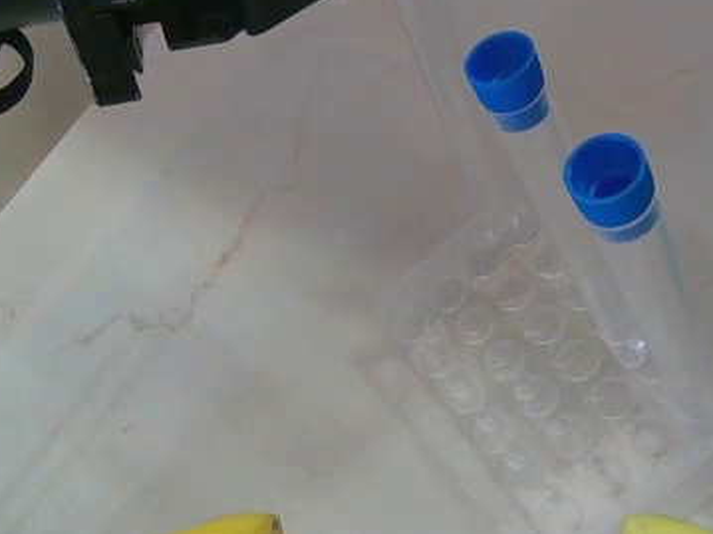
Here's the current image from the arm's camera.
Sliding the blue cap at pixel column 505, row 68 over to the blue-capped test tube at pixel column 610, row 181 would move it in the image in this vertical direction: down.
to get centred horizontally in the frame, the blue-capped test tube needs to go left.
